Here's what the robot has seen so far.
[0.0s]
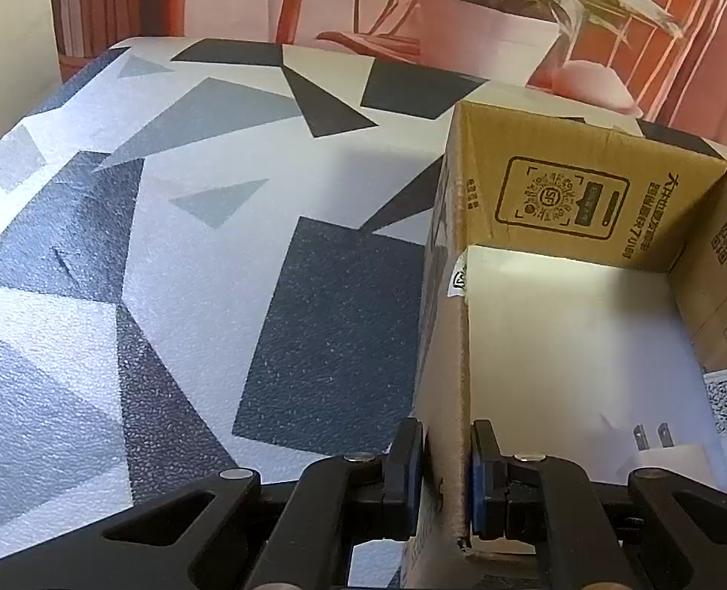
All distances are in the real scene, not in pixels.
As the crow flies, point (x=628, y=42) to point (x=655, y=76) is 4.8 centimeters.
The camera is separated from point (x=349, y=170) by 36.8 centimeters.
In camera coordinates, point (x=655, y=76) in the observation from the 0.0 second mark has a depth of 47.1 centimeters.
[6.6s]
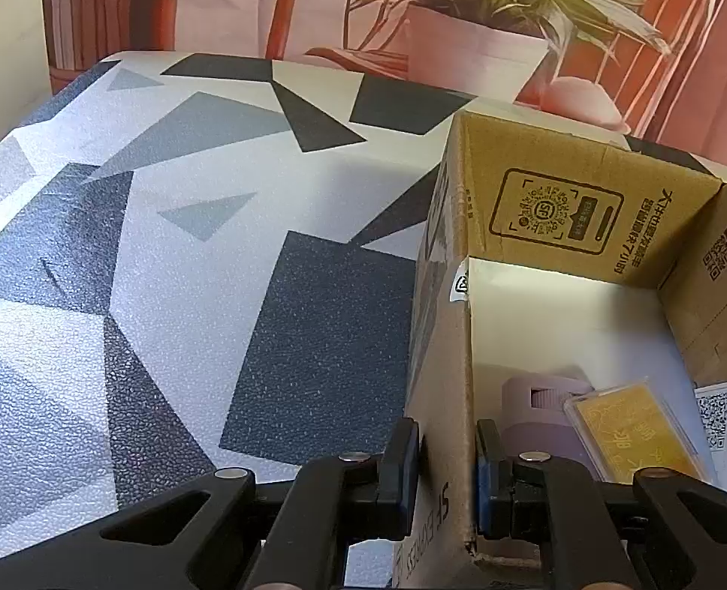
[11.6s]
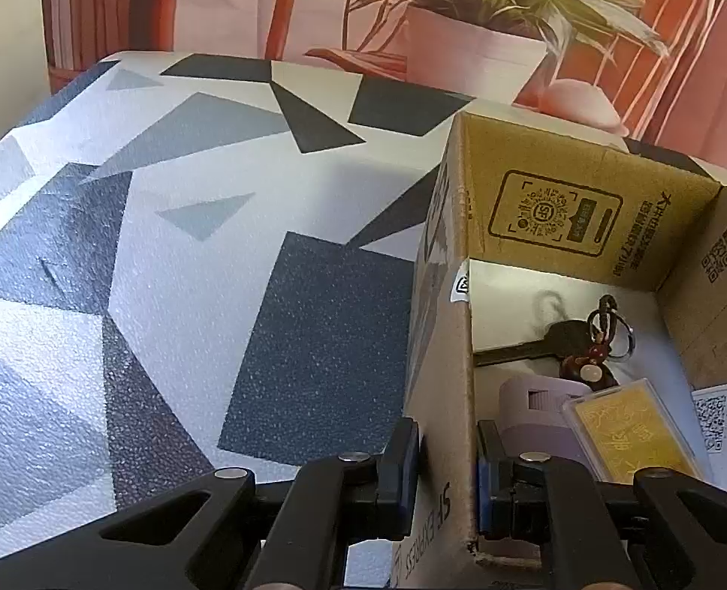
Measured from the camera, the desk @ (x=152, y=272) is 29.0 centimeters away.
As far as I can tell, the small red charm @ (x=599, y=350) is 24.7 centimeters from the camera.
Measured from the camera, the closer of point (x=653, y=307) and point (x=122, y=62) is point (x=653, y=307).
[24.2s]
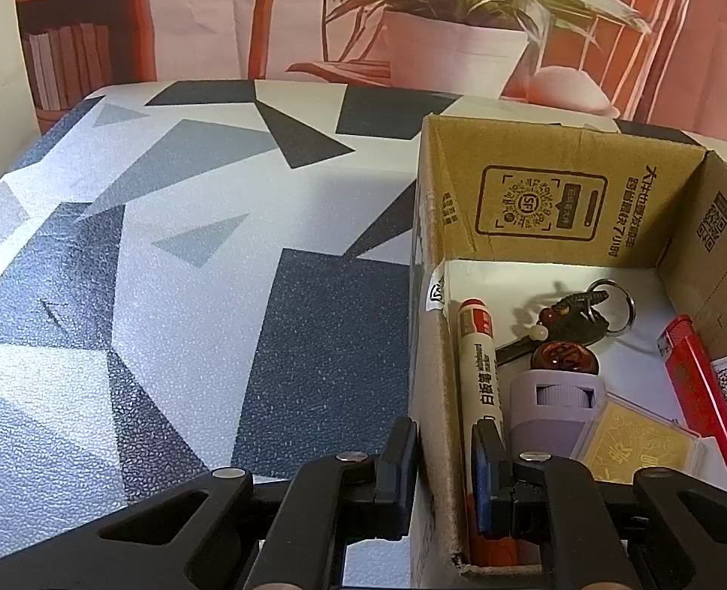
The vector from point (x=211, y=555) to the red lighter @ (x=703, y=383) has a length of 23.8 centimeters.
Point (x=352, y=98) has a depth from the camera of 49.8 centimeters.
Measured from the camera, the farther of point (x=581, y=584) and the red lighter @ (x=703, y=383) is the red lighter @ (x=703, y=383).
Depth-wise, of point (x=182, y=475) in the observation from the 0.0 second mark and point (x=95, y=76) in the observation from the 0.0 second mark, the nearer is point (x=182, y=475) in the observation from the 0.0 second mark.
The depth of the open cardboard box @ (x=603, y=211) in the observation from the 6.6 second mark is 27.8 centimeters.
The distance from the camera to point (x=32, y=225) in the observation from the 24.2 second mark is 34.4 centimeters.
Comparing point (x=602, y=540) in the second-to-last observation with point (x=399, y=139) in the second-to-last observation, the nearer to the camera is point (x=602, y=540) in the second-to-last observation.
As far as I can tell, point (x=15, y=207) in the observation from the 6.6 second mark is 31.8 centimeters from the camera.
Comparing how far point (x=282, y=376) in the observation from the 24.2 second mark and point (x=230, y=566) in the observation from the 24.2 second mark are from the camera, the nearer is point (x=230, y=566) in the observation from the 24.2 second mark.
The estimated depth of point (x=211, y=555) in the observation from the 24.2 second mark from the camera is 7.2 centimeters.
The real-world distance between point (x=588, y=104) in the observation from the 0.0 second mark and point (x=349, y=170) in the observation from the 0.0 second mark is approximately 29.2 centimeters.
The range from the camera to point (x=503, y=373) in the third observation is 25.5 centimeters.
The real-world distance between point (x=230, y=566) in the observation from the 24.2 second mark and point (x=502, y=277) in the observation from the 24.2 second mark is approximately 25.1 centimeters.
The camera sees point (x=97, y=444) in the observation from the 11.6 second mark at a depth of 21.3 centimeters.
